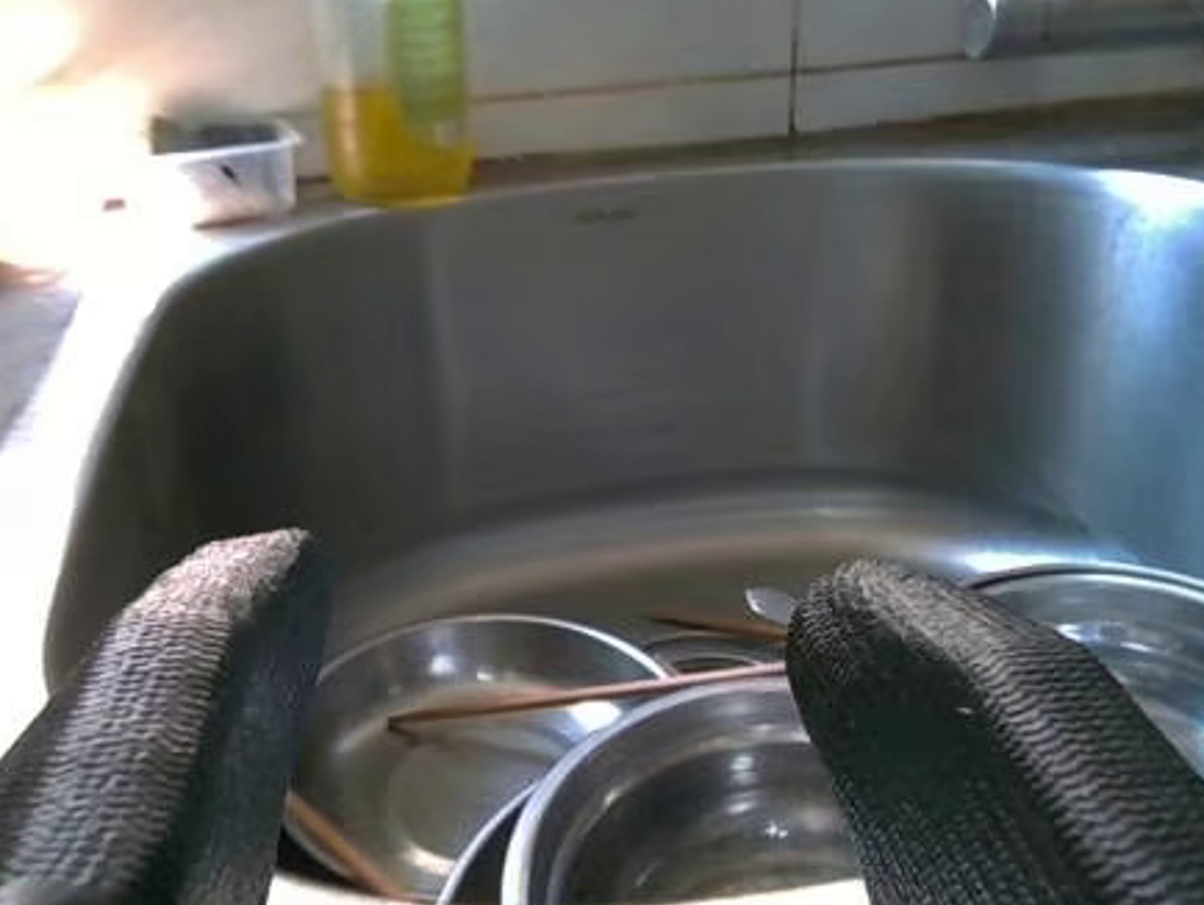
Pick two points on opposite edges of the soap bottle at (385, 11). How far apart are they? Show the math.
True size ≈ 6.6 cm
Opposite edges: (317, 16), (461, 7)
Size in the image = √((461 − 317)² + (16 − 7)²) = 144 px
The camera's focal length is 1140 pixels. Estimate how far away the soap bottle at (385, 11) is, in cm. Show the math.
Depth = focal length × true size / size in the image = 1140 × 6.6 / 144 = 52.2 cm
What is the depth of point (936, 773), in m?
0.08
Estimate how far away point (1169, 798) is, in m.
0.06
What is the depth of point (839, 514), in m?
0.59
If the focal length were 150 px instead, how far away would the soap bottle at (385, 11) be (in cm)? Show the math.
Depth = focal length × true size / size in the image = 150 × 6.6 / 144 = 6.9 cm
